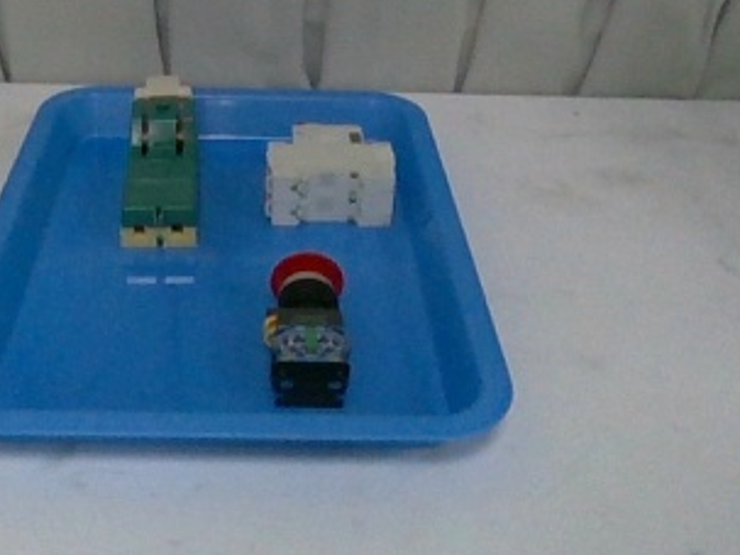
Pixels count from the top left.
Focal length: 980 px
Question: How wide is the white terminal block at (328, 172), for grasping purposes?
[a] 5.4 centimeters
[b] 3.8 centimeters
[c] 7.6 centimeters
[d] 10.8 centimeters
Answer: c

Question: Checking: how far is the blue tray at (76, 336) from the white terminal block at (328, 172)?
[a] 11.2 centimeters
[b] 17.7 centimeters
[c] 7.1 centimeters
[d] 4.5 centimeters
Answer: b

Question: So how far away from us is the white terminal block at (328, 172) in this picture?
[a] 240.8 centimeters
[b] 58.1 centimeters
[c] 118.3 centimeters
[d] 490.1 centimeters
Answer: b

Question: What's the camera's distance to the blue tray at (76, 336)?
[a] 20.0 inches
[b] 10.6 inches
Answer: a

